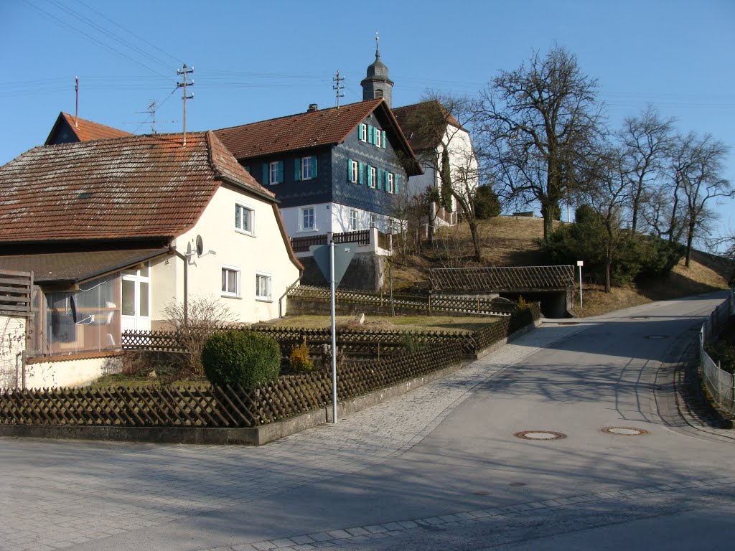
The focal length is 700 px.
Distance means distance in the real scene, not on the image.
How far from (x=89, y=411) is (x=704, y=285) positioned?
153ft

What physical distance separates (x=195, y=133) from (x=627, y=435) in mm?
23574

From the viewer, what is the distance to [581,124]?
4400cm

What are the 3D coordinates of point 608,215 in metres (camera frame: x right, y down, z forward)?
(14.43, -3.59, 42.03)

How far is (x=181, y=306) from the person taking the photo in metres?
24.0

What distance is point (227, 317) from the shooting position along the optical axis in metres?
26.8

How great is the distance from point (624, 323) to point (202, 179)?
18523mm

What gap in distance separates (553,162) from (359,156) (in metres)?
12.3

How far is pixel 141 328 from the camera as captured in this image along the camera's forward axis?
921 inches

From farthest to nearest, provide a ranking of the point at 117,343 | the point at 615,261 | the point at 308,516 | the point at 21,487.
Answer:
the point at 615,261
the point at 117,343
the point at 21,487
the point at 308,516

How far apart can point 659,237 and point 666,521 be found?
146ft

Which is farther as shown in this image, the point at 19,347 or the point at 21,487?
the point at 19,347

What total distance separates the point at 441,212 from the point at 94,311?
38661 millimetres

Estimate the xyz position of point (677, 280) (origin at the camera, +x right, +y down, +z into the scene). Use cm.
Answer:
(2109, 32, 4766)

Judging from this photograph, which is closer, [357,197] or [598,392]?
[598,392]

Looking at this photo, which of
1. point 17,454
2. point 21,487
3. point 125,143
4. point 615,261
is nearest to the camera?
point 21,487

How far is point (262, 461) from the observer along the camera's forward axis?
1000cm

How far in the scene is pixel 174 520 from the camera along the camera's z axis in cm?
699

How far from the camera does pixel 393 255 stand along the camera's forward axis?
43250 millimetres

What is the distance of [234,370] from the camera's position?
472 inches

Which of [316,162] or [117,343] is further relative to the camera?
[316,162]

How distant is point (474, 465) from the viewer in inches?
375

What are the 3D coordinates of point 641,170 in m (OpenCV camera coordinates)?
(19.00, -7.30, 48.69)
